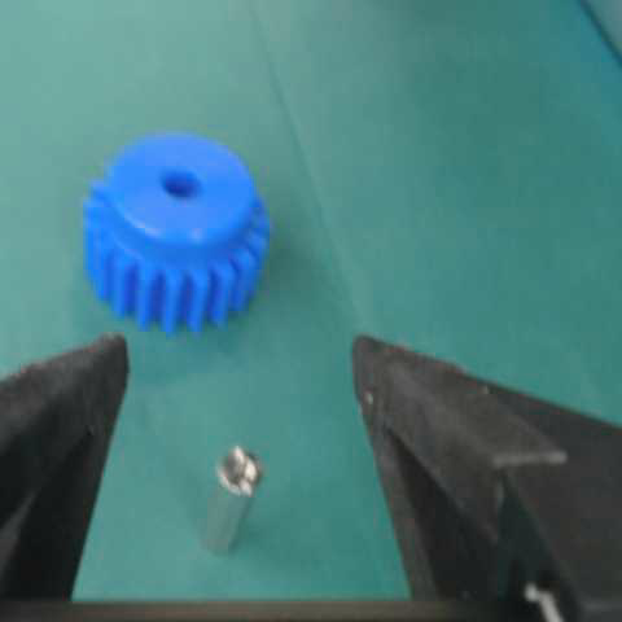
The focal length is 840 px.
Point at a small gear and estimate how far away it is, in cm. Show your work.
Location: (175, 214)
Edge pixels: (176, 135), (176, 327)
Apparent span = 327 − 135 = 192 px
True span ≈ 6.7 cm
Depth = focal length × true span ÷ apparent span = 840 × 6.7 ÷ 192 = 29.3 cm
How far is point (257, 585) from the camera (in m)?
0.25
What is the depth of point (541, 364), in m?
0.31
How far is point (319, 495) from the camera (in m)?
0.27
